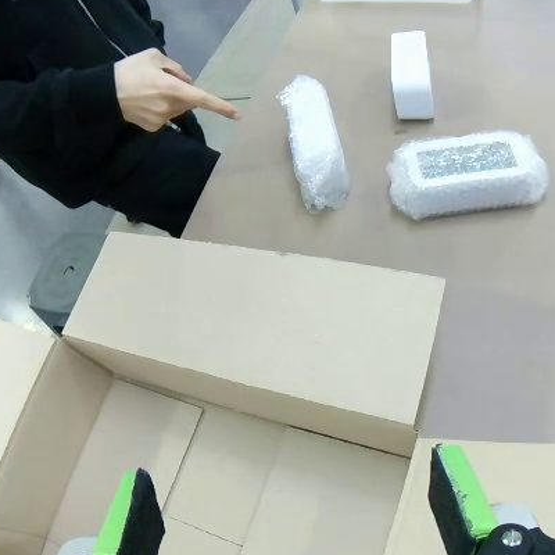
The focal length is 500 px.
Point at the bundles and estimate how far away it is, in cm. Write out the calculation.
Position in the image: (314, 140)
Opposite edges: (290, 148), (339, 137)
Size in the image = √((339 - 290)² + (148 - 137)²) = 50 px
Physical size ≈ 5.5 cm
Distance from the camera = focal length · physical size / size in the image = 500 · 5.5 / 50 = 55.0 cm
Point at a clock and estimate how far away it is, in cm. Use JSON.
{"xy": [412, 72], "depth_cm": 54.6}
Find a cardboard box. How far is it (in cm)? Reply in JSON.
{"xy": [257, 337], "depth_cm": 40.4}
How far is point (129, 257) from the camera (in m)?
0.481
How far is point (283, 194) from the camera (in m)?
0.604
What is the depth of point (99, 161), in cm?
68.5
